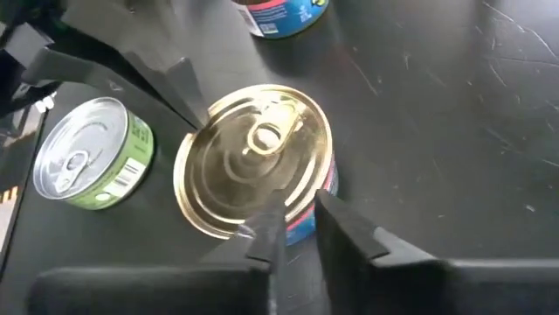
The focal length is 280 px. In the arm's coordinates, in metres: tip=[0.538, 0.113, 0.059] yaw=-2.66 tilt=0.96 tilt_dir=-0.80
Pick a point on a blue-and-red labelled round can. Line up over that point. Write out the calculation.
Blue-and-red labelled round can: pixel (276, 18)
Going straight down, the gripper lands at: (335, 240)
Error right in the picture ≈ -0.023 m
Error up in the picture ≈ 0.168 m
Picture right, in the arm's axes = (cos(yaw), sin(yaw)) = (cos(-2.66), sin(-2.66)) = (-0.886, -0.463)
Picture up, in the arm's axes = (-sin(yaw), cos(yaw)) = (0.463, -0.886)
Move = error right × picture right + error up × picture up = -0.023 × (-0.886, -0.463) + 0.168 × (0.463, -0.886) = (0.098, -0.138) m
Goal = tip + move = (0.538, 0.113) + (0.098, -0.138) = (0.636, -0.025) m
Length of the move = √(0.098² + (-0.138)²) = 0.169 m
Lined up before moving (within 0.02 m)? 0.169 ≥ 0.02, so no
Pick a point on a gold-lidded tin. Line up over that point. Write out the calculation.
Gold-lidded tin: pixel (258, 152)
Going straight down, the gripper lands at: (335, 240)
Error right in the picture ≈ -0.025 m
Error up in the picture ≈ 0.036 m
Picture right, in the arm's axes = (cos(yaw), sin(yaw)) = (cos(-2.66), sin(-2.66)) = (-0.886, -0.463)
Picture up, in the arm's axes = (-sin(yaw), cos(yaw)) = (0.463, -0.886)
Move = error right × picture right + error up × picture up = -0.025 × (-0.886, -0.463) + 0.036 × (0.463, -0.886) = (0.039, -0.020) m
Goal = tip + move = (0.538, 0.113) + (0.039, -0.020) = (0.577, 0.093) m
Length of the move = √(0.039² + (-0.020)²) = 0.044 m
Lined up before moving (within 0.02 m)? 0.044 ≥ 0.02, so no
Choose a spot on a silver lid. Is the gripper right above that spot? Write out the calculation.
Silver lid: pixel (82, 144)
Going straight down, the gripper lands at: (335, 240)
Error right in the picture ≈ -0.176 m
Error up in the picture ≈ 0.077 m
Picture right, in the arm's axes = (cos(yaw), sin(yaw)) = (cos(-2.66), sin(-2.66)) = (-0.886, -0.463)
Picture up, in the arm's axes = (-sin(yaw), cos(yaw)) = (0.463, -0.886)
Move = error right × picture right + error up × picture up = -0.176 × (-0.886, -0.463) + 0.077 × (0.463, -0.886) = (0.192, 0.013) m
Goal = tip + move = (0.538, 0.113) + (0.192, 0.013) = (0.730, 0.126) m
Length of the move = √(0.192² + 0.013²) = 0.192 m
Lined up (within 0.02 m)? 0.192 ≥ 0.02, so no
